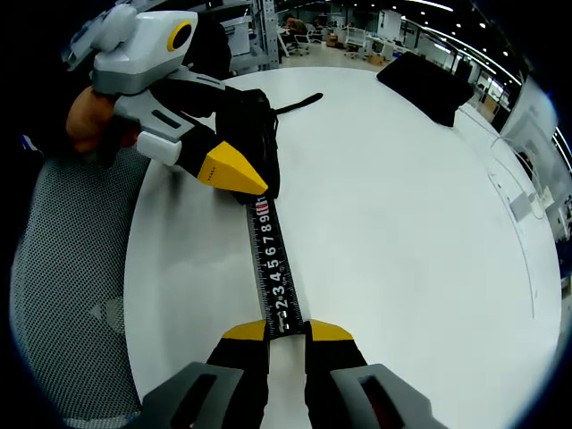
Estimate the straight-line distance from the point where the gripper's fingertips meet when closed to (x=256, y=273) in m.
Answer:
0.04

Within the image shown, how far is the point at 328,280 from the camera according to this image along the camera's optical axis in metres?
0.14

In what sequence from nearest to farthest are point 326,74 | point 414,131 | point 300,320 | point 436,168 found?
point 300,320 < point 436,168 < point 414,131 < point 326,74

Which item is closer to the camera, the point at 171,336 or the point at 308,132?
the point at 171,336

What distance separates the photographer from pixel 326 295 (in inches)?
5.34

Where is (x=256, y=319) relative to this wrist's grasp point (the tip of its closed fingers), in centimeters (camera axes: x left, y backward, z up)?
(2.8, -0.4, -0.9)

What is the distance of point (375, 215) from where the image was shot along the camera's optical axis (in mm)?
164

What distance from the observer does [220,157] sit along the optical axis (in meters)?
0.11

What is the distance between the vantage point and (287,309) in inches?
4.24

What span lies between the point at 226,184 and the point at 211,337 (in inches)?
4.67

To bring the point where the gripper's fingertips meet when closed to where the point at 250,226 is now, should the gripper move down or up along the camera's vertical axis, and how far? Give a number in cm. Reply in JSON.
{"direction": "up", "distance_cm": 6.2}

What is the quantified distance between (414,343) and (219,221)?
0.682 ft

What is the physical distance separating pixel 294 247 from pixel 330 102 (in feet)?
0.83

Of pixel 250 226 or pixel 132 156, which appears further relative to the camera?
pixel 132 156

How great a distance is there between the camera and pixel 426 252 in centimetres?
14.5

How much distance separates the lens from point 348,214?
0.542 ft

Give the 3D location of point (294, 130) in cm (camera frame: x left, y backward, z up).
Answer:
(-0.9, -22.3, 12.4)

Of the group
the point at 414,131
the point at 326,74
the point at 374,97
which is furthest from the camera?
the point at 326,74

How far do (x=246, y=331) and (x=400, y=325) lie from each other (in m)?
0.12

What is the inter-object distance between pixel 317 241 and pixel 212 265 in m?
0.09

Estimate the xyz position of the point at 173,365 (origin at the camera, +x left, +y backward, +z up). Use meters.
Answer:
(0.099, -0.108, -0.121)

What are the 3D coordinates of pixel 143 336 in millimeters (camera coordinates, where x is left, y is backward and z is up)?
(137, -118, -105)

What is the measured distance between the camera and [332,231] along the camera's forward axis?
0.520ft

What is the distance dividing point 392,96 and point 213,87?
355 millimetres

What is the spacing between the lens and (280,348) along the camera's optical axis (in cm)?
11.9

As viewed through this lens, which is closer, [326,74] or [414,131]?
[414,131]

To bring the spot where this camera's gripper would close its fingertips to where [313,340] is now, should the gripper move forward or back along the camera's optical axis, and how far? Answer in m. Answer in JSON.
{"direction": "back", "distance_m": 0.045}
